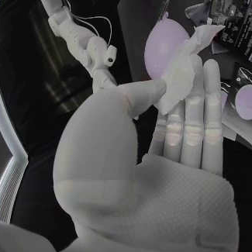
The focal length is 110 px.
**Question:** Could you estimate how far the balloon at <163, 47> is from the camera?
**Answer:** 0.220 m.

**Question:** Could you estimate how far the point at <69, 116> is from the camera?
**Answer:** 1.199 m.

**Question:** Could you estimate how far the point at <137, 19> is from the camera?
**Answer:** 0.445 m.

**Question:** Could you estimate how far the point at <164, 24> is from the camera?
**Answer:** 0.215 m.

